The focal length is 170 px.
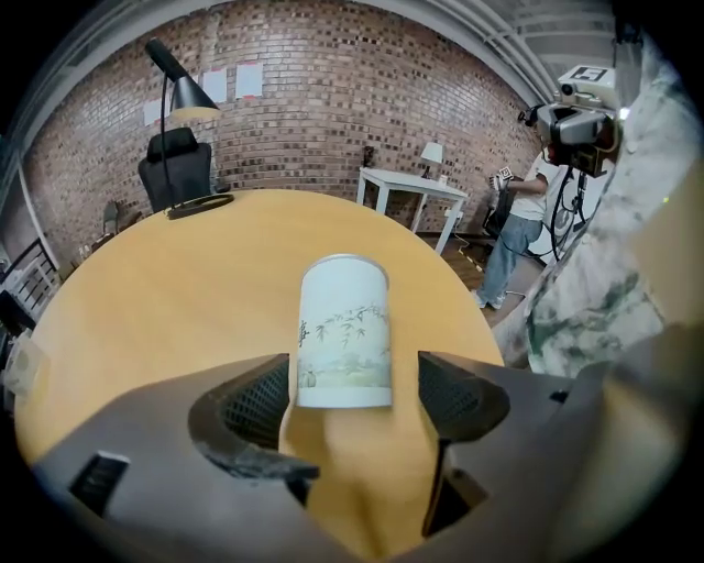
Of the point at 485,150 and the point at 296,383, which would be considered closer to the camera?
the point at 296,383

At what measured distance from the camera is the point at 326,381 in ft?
0.243

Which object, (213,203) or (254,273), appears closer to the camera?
(254,273)

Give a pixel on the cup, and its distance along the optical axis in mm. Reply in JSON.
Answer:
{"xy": [343, 330], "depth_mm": 89}

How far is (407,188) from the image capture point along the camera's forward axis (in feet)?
3.404

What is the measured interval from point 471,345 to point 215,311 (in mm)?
269

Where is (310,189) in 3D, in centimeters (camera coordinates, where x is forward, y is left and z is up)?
(140.4, 38.2, 81.5)

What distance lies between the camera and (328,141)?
1158mm

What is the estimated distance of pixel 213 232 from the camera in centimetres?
26.9

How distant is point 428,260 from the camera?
0.259 m

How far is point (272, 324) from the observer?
144 millimetres

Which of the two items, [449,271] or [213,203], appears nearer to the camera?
[449,271]

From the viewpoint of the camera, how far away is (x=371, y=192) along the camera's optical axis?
1.564 metres

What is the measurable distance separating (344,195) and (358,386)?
5.552 ft

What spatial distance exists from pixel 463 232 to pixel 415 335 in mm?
2868

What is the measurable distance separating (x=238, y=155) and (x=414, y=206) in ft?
6.048

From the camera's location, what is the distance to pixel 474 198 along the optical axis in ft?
6.275

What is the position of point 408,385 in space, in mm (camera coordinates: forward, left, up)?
(114, -45, -86)
